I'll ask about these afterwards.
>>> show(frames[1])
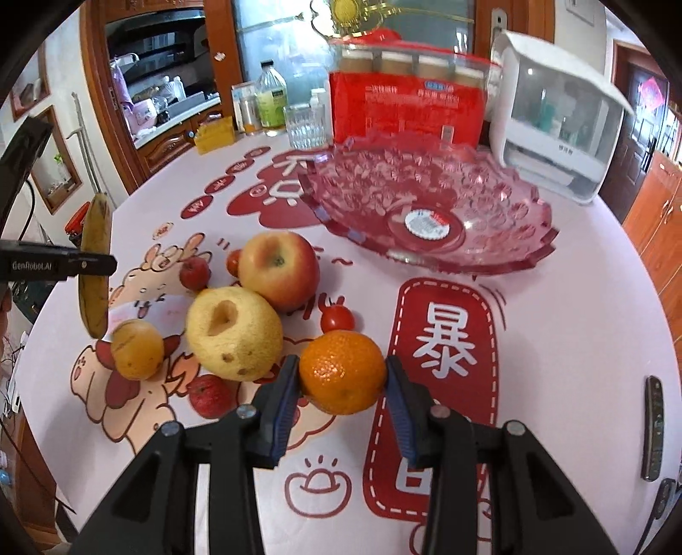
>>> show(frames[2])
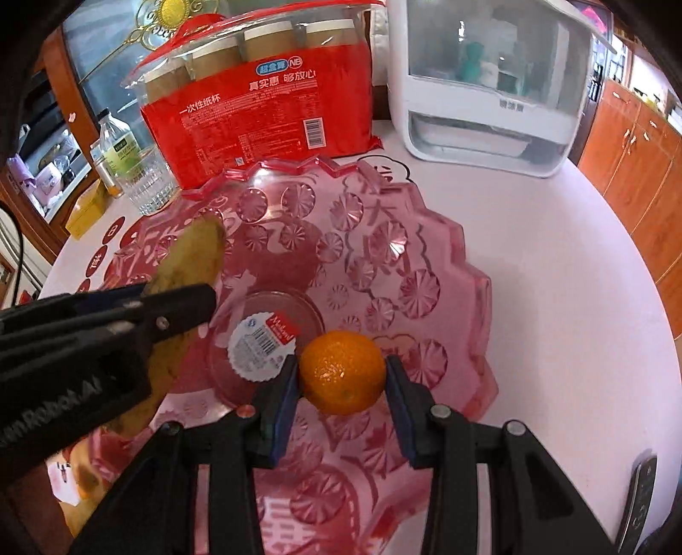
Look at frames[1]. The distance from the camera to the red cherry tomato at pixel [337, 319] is 8 inches.
